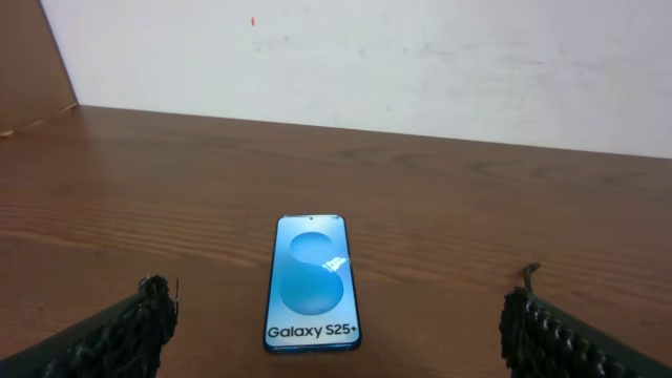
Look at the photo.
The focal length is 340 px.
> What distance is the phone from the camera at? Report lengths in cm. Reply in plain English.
I'd say 28.4 cm.
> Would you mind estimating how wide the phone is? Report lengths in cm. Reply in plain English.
My estimate is 7.5 cm.
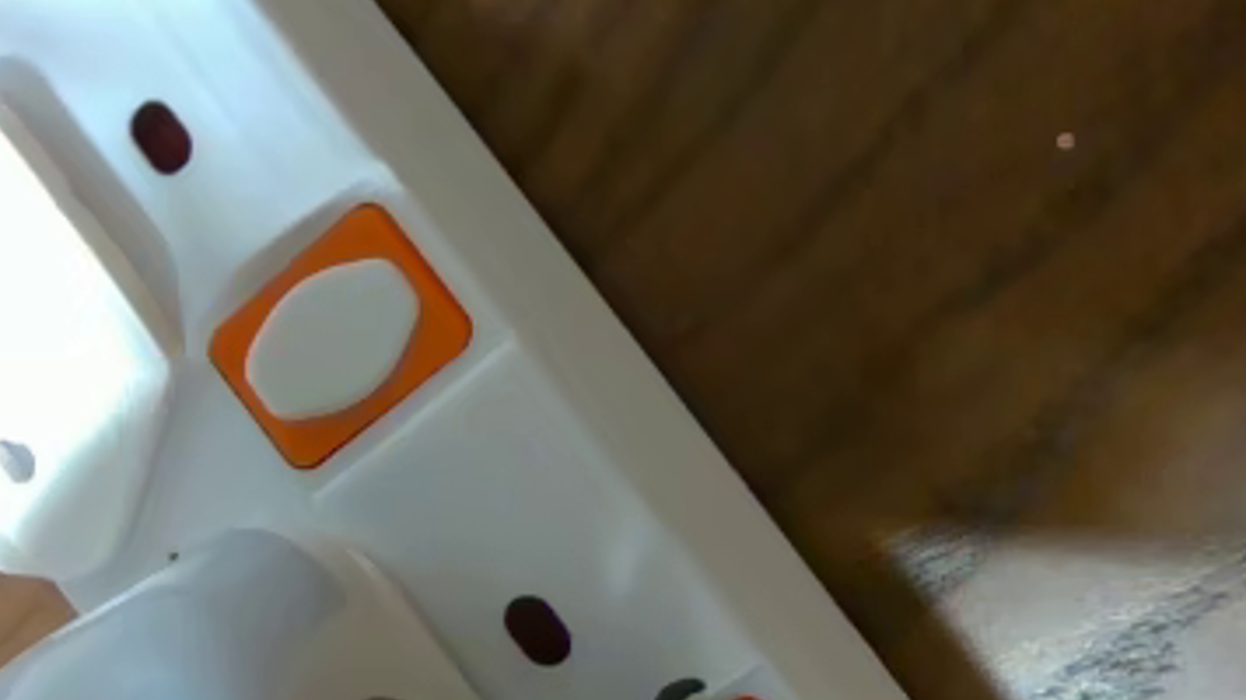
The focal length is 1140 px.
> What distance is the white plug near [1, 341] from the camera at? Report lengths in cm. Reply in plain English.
I'd say 11.1 cm.
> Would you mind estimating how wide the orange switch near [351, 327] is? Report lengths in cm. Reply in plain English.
My estimate is 1.5 cm.
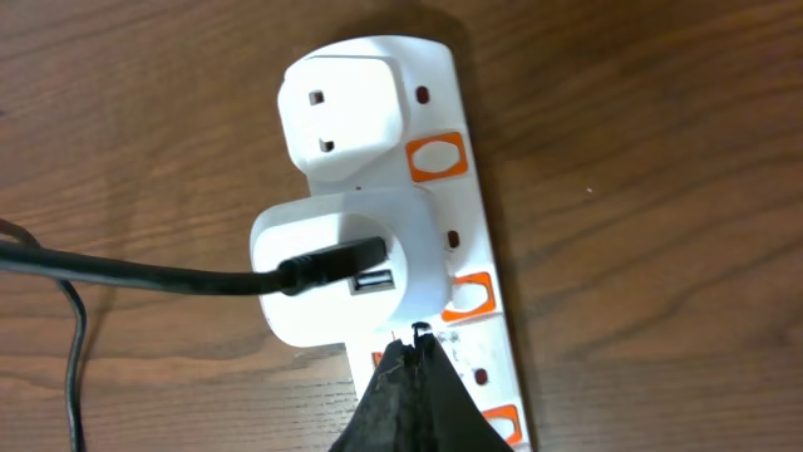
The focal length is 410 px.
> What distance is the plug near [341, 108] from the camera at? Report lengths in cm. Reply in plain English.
I'd say 15.3 cm.
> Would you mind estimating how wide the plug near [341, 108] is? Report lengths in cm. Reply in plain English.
My estimate is 4.7 cm.
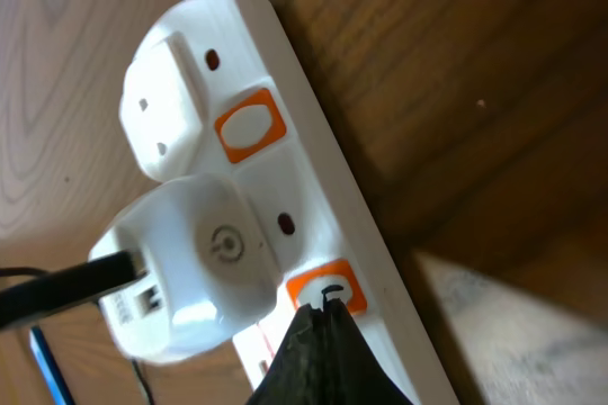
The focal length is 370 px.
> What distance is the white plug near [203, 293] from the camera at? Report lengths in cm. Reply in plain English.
I'd say 8.5 cm.
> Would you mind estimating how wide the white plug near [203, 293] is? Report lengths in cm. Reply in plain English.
My estimate is 4.4 cm.
